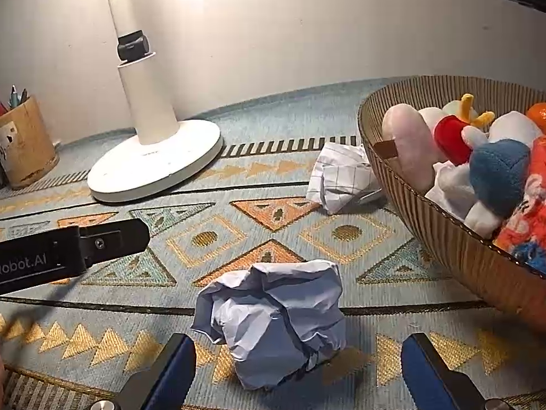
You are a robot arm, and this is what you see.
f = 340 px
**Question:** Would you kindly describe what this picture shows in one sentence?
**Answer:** Two crumpled pieces of paper lie on a patterned cloth near a brown bowl of soft toys, with a white stand base and a pen holder behind them and gripper jaws in the foreground.

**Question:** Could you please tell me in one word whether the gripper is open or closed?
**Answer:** Open

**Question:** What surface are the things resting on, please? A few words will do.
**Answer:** A patterned tablecloth

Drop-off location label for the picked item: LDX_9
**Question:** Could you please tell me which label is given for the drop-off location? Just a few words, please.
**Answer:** LDX_9

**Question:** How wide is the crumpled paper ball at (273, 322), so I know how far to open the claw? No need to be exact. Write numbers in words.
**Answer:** Seven centimetres.

